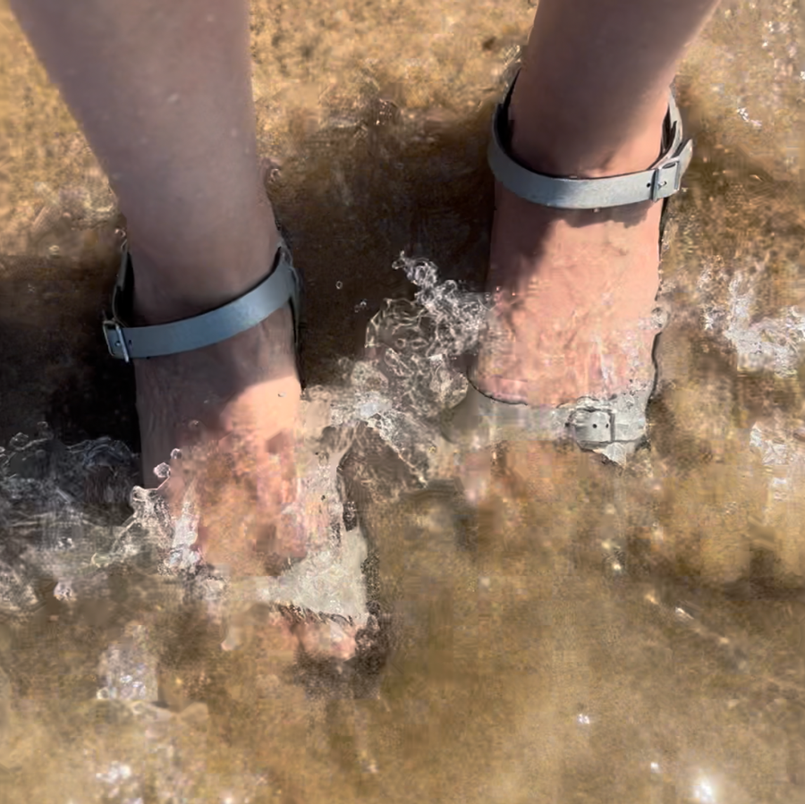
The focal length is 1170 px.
**Question:** Tell me how far into the scene the ankle strap near [591, 188] sits, measured from the camera. Report lengths in cm. Spell it out.
**Answer:** fifty-one centimetres

